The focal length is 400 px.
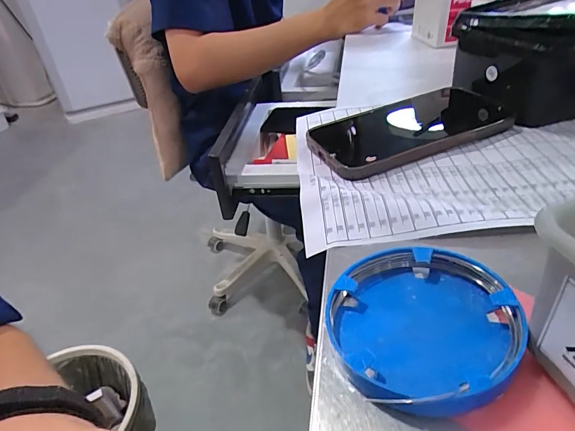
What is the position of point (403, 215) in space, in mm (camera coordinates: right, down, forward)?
(69, 0, 235)

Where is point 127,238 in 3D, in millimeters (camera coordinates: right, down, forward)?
(-752, 107, 1866)

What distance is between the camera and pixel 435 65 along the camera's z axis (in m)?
0.471

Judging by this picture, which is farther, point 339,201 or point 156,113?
point 156,113

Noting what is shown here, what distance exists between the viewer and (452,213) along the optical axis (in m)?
0.232

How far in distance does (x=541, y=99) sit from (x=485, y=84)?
47 millimetres

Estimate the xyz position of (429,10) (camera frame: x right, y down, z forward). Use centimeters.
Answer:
(18.9, -27.3, 52.6)

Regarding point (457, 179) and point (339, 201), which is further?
point (457, 179)

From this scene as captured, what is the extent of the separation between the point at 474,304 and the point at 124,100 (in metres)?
2.765

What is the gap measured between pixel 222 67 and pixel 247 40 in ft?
0.331

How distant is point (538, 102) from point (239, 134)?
433 millimetres

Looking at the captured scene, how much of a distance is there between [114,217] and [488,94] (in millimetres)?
1812

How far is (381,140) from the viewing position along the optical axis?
1.227 ft

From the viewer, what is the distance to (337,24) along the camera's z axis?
24.25 inches

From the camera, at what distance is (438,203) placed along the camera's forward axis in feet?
0.800

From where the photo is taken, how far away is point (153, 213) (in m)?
1.816

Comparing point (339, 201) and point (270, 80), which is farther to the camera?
point (270, 80)

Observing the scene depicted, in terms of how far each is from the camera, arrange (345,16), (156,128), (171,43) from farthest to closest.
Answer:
(156,128) > (171,43) > (345,16)

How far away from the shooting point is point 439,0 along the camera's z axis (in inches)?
19.57

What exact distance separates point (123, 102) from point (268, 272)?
5.875 feet

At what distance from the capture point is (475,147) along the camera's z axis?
0.312m

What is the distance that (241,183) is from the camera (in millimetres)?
589

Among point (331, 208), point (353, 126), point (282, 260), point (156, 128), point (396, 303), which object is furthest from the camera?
point (282, 260)
